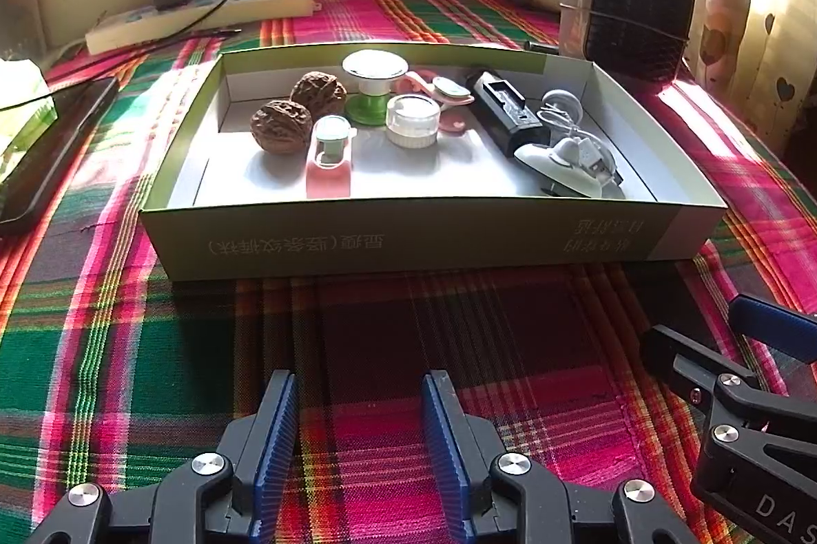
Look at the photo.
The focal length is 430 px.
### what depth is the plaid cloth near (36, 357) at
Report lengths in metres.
The depth is 0.132 m.

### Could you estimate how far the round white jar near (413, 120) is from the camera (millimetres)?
197 mm.

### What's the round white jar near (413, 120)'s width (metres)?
It's about 0.027 m across.

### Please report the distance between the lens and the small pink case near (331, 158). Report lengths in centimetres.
Somewhere near 17.2 cm.

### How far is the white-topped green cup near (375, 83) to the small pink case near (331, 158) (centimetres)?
The distance is about 6.2 cm.

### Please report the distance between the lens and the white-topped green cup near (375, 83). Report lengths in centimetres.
About 20.3 cm from the camera.

